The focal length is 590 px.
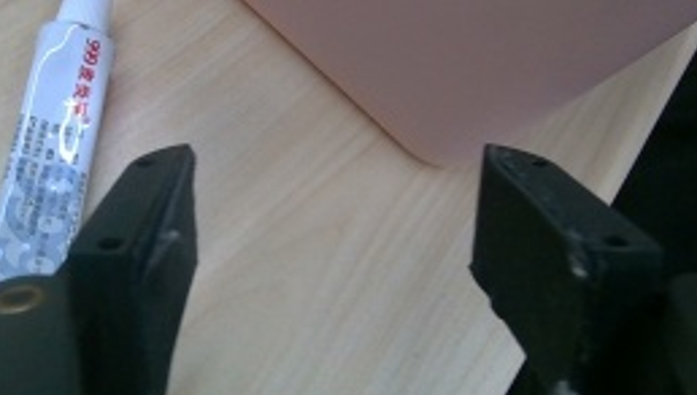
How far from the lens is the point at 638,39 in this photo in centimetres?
13.2

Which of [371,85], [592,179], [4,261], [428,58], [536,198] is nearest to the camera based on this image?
[536,198]

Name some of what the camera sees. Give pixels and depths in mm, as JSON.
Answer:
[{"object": "tube", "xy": [52, 139], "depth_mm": 141}]

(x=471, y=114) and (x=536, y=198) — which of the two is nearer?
(x=536, y=198)

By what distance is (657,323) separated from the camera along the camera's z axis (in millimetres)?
75

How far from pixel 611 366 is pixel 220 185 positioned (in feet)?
0.393

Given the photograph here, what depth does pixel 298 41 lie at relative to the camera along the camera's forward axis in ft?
0.628

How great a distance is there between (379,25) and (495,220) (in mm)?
89

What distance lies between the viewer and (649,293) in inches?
2.98

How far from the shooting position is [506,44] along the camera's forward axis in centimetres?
14.8

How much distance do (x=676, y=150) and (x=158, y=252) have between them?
12.56 inches

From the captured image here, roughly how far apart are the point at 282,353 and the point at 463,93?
0.088 meters

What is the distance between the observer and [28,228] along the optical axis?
0.443 ft

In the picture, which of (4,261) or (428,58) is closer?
(4,261)

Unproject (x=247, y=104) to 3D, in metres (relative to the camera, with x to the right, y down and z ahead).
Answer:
(-0.033, -0.030, 0.184)

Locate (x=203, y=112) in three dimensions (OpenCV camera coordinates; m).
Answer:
(-0.045, -0.026, 0.178)

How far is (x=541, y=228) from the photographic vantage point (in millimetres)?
83

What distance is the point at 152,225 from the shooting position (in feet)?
0.253
